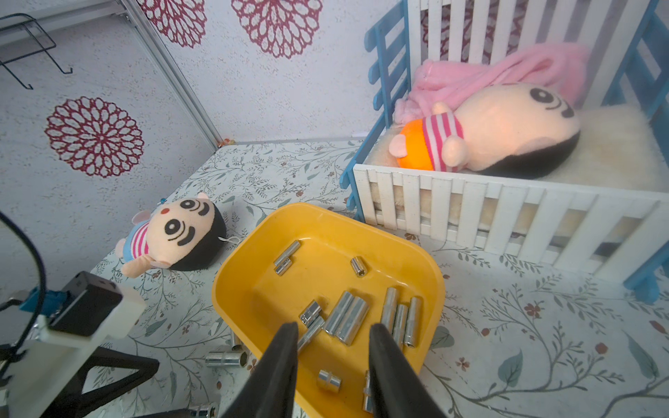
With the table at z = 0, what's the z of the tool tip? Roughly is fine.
Roughly 18 centimeters

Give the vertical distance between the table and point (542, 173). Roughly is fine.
Roughly 8 centimeters

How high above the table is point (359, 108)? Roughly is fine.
Roughly 4 centimeters

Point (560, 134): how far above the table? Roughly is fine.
Roughly 12 centimeters

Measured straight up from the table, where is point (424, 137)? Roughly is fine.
Roughly 12 centimeters

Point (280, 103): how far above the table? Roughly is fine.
Roughly 8 centimeters

